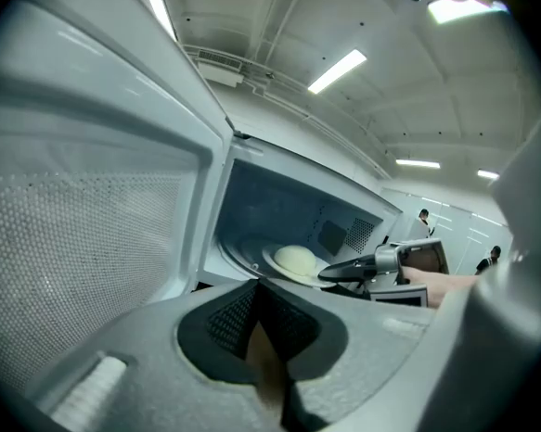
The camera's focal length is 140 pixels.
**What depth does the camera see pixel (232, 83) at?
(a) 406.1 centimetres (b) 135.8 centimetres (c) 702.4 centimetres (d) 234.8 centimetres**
(d)

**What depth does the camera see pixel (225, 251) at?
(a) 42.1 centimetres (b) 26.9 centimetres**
(b)

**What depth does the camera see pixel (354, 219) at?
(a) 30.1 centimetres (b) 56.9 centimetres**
(a)

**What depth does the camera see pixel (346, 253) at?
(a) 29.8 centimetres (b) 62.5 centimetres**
(a)

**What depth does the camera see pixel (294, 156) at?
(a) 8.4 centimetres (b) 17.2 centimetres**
(b)

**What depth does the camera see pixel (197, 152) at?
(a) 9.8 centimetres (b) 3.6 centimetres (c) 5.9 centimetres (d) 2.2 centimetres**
(a)

